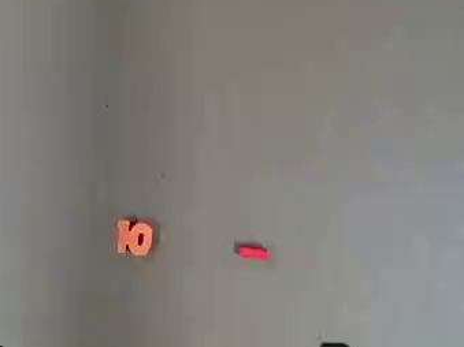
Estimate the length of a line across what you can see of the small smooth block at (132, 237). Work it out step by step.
Physical size ≈ 3.9 cm
Opposite edges: (118, 237), (153, 239)
Apparent size = √((153 − 118)² + (239 − 237)²) = 35 px
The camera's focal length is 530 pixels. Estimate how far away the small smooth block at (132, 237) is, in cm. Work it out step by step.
Distance = focal length × physical size / apparent size = 530 × 3.9 / 35 = 59.1 cm
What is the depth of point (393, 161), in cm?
59.9
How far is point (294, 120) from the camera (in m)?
0.596
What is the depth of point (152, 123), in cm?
59.6
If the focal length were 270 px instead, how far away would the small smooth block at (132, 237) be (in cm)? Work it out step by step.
Distance = focal length × physical size / apparent size = 270 × 3.9 / 35 = 30.1 cm
